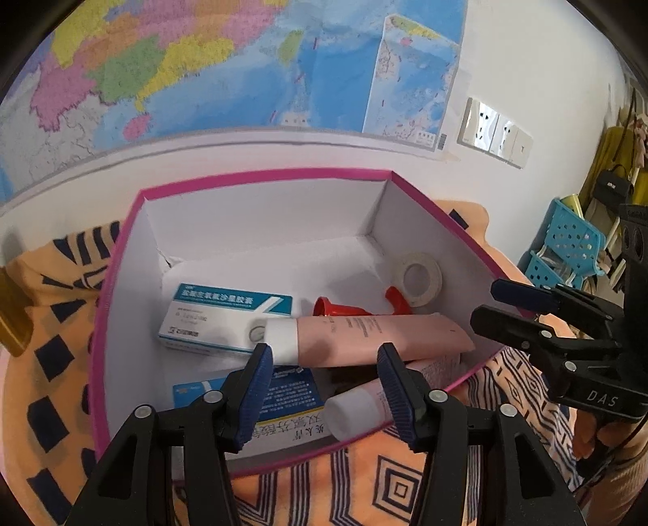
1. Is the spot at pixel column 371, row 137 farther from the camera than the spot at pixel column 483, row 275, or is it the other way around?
the spot at pixel column 371, row 137
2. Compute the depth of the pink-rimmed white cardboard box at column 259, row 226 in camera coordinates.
about 272 millimetres
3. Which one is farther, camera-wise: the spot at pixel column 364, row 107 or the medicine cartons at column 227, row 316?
the spot at pixel column 364, row 107
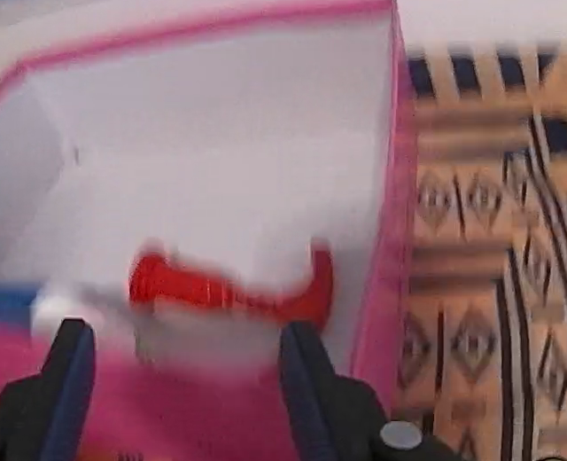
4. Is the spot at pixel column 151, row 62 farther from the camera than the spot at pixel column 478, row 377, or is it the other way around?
the spot at pixel column 151, row 62
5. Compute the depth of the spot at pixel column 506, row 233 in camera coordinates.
about 294 millimetres
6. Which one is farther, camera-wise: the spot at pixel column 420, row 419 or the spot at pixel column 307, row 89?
the spot at pixel column 307, row 89
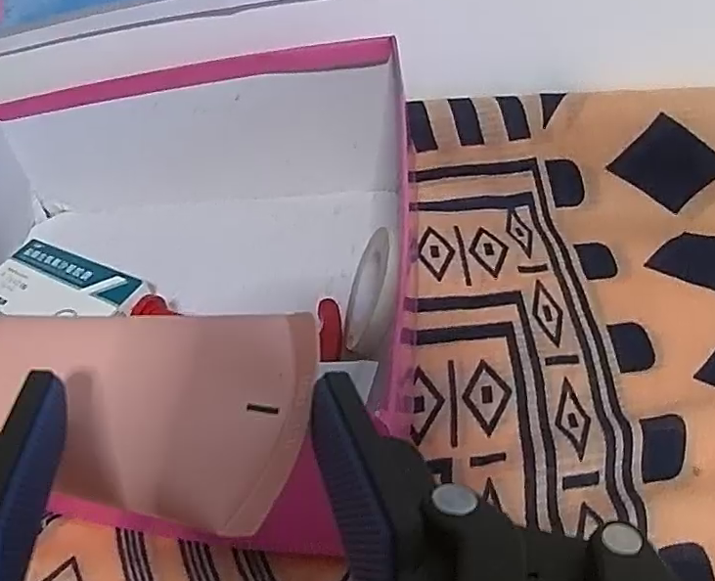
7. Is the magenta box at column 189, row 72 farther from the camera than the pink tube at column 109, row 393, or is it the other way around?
the magenta box
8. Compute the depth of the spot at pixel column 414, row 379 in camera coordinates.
about 289 millimetres
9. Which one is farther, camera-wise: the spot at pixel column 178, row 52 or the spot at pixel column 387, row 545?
the spot at pixel column 178, row 52
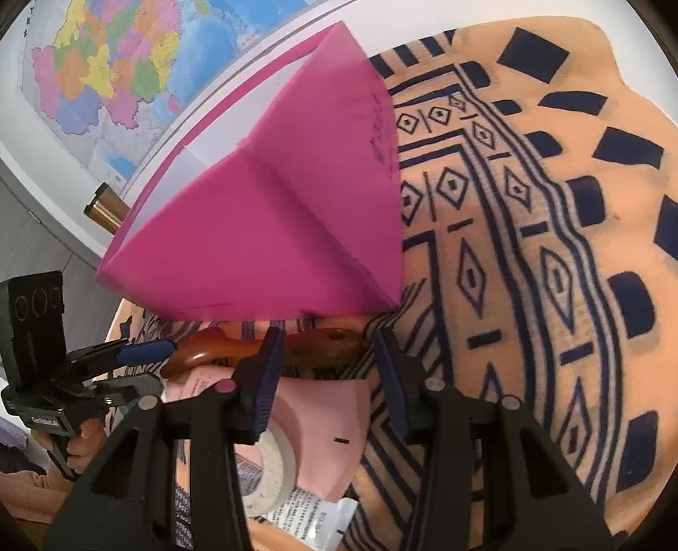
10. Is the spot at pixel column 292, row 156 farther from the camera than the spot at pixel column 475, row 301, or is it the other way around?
the spot at pixel column 475, row 301
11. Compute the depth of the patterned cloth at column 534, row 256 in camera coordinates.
about 101 millimetres
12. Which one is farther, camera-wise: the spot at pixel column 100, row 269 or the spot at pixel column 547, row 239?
the spot at pixel column 100, row 269
